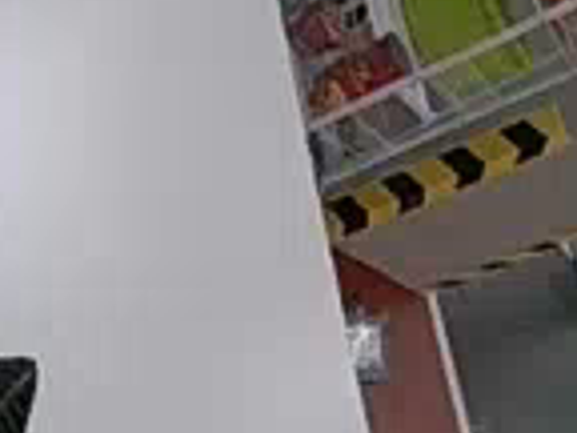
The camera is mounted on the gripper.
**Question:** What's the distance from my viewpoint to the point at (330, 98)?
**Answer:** ~6.4ft

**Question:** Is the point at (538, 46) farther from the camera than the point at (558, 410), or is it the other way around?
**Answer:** the point at (558, 410)

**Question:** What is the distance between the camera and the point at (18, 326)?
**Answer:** ~1.2ft

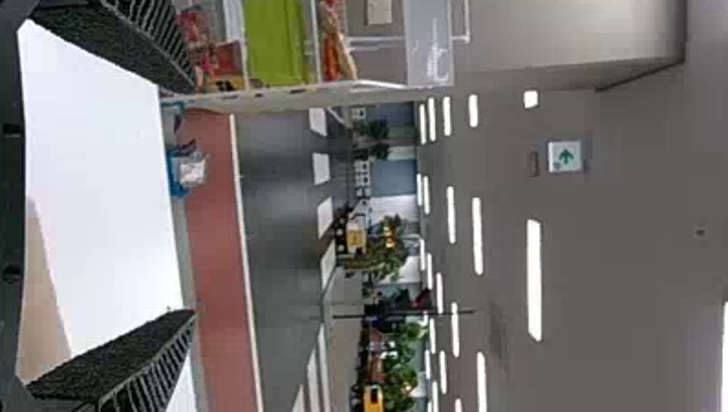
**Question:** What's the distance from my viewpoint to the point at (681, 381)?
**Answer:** ~7.6ft

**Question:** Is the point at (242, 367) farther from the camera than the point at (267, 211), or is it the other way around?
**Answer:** the point at (267, 211)

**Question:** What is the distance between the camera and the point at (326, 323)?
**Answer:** ~22.4ft

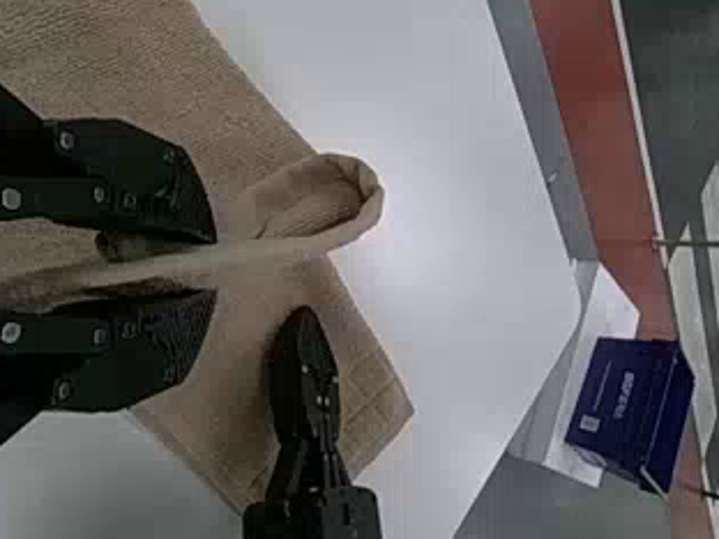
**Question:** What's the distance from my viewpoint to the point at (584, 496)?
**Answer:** ~9.6ft

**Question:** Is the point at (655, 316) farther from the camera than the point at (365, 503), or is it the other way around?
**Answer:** the point at (655, 316)

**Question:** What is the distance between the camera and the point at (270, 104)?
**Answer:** ~1.1ft

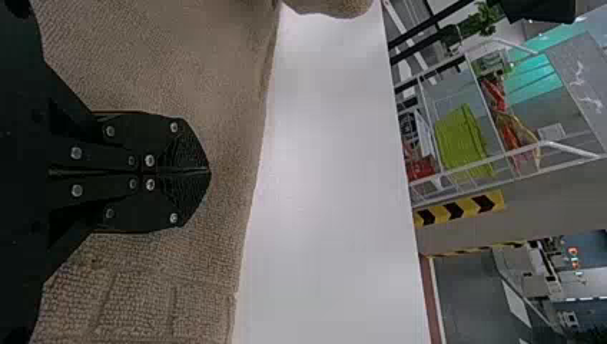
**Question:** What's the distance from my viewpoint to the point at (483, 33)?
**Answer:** ~30.4ft

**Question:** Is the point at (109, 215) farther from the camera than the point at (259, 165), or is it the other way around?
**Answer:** the point at (259, 165)

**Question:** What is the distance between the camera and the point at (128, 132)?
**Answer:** ~0.5ft

